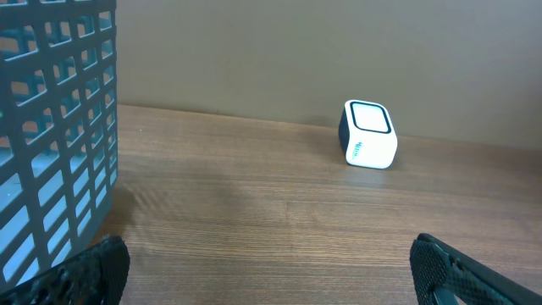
**i need the depth for the spot at pixel (457, 220)**
408 millimeters

**Please report the distance between the lens and the spot at pixel (320, 188).**
431 millimeters

**Report the point-to-point distance between the spot at pixel (483, 206) and the spot at pixel (457, 220).**
85 millimeters

**Which of these is closer to the viewer: the spot at pixel (356, 165) or the spot at pixel (48, 284)?**
the spot at pixel (48, 284)

